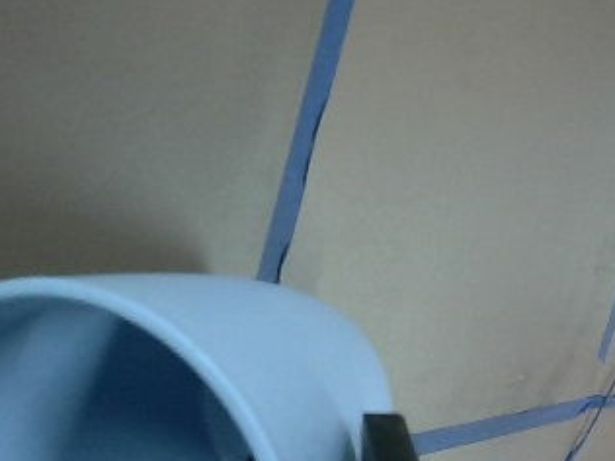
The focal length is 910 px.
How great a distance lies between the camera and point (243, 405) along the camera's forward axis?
136 millimetres

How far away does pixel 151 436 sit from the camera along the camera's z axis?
0.761 feet

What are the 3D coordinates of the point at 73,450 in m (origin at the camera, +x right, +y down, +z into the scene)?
(-0.054, 0.050, 0.207)

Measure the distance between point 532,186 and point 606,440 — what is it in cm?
20.0

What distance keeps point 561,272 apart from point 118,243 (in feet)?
0.750

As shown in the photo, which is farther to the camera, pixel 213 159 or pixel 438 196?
pixel 438 196

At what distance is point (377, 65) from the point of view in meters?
0.262

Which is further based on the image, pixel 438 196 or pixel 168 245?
pixel 438 196

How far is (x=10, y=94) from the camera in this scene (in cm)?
18.3

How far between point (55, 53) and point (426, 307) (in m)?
0.173

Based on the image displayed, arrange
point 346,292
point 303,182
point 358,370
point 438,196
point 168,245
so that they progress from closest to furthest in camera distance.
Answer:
1. point 358,370
2. point 168,245
3. point 303,182
4. point 346,292
5. point 438,196

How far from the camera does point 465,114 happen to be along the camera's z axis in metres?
0.301

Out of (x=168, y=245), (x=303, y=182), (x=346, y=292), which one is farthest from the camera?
(x=346, y=292)

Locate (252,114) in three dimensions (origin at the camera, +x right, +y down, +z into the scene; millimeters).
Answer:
(-14, -30, 233)

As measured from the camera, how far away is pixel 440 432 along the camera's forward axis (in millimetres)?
352

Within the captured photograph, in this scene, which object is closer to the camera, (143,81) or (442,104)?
(143,81)

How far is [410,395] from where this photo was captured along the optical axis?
0.328 metres

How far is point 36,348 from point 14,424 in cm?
1.6

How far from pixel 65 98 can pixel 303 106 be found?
7.3 centimetres

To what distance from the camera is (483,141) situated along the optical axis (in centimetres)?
31.3

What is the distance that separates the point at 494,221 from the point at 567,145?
48 millimetres

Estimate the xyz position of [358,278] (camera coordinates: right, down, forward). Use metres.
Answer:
(0.016, 0.015, 0.285)

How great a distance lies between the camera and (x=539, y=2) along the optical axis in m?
0.313
